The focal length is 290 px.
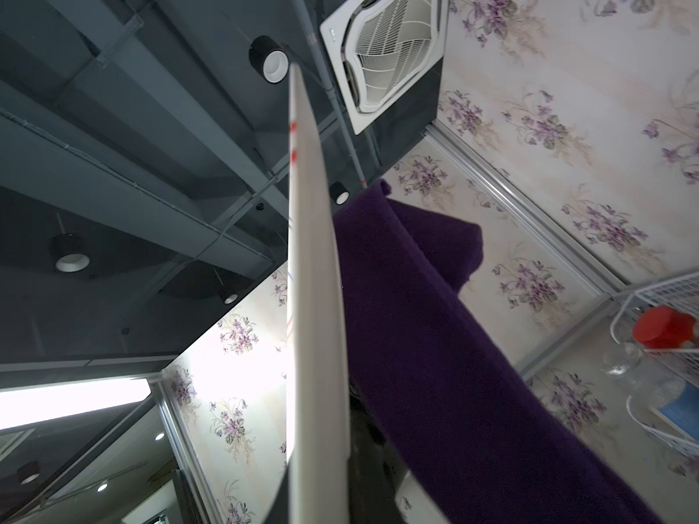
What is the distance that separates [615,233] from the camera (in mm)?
583

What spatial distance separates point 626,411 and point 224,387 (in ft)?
2.990

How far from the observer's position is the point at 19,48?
1.460 metres

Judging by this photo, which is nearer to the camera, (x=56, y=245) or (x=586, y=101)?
(x=586, y=101)

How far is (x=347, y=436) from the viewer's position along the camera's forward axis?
71 mm

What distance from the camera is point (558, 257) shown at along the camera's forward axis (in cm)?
70.0

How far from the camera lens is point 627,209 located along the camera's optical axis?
0.531 metres

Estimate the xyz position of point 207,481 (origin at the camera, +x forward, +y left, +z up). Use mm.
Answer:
(748, 376, -538)

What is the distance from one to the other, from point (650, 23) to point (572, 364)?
0.561 meters

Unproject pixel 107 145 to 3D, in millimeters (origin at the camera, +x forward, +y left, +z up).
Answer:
(2007, 1769, 792)

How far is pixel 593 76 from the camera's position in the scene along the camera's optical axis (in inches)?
17.11

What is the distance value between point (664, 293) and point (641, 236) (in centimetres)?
9.3

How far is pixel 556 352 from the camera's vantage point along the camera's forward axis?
638 mm

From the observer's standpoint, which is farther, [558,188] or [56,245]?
[56,245]

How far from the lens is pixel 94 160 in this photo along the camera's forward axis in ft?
5.394

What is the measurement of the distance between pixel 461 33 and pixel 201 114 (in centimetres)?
179.6

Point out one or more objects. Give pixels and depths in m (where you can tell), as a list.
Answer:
- plate (315,318): 0.069 m
- purple cloth (428,339)

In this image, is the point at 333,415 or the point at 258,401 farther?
the point at 258,401
